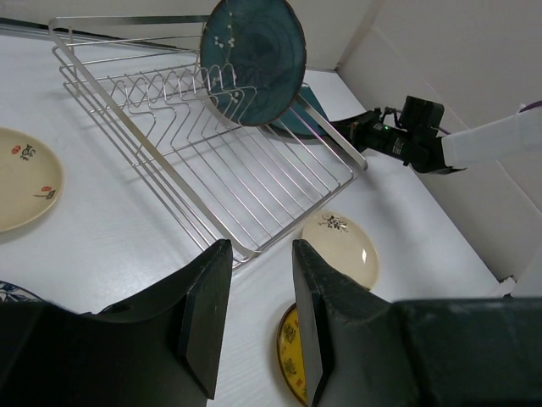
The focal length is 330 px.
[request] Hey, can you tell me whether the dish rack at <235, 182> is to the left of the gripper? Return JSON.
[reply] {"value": true}
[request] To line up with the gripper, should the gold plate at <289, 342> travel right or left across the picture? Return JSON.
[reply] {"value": "left"}
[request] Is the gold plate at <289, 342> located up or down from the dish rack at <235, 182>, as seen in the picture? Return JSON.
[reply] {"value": "down"}
